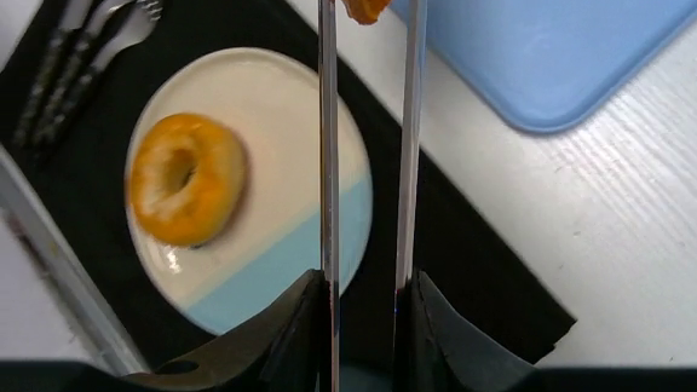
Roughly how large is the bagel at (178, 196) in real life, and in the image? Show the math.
Real size ~ 9.3 cm
Endpoints: (161, 241), (210, 119)
Size in pixels = sqrt((210 - 161)**2 + (241 - 119)**2) = 131 px
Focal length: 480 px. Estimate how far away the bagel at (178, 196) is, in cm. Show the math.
Distance = focal length * real size / size in pixels = 480 * 9.3 / 131 = 34.1 cm
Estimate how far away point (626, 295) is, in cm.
28.4
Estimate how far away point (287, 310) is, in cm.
10.7
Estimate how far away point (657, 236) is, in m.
0.276
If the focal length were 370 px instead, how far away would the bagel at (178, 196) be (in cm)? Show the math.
Distance = focal length * real size / size in pixels = 370 * 9.3 / 131 = 26.3 cm
